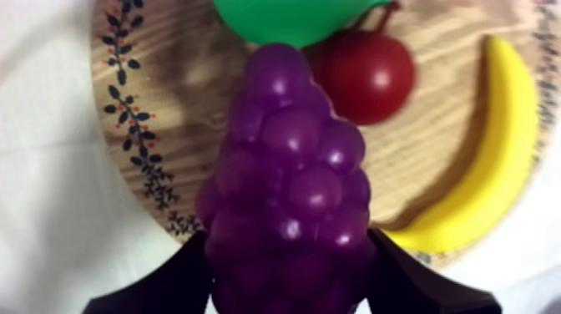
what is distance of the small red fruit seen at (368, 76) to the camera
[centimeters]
14.3

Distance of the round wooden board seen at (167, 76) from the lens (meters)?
0.179

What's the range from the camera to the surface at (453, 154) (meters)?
0.196

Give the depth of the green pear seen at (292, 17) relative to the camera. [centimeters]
13.6

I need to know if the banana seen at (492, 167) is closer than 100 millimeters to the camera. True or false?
False.

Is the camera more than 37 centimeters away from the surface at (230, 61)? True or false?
False.

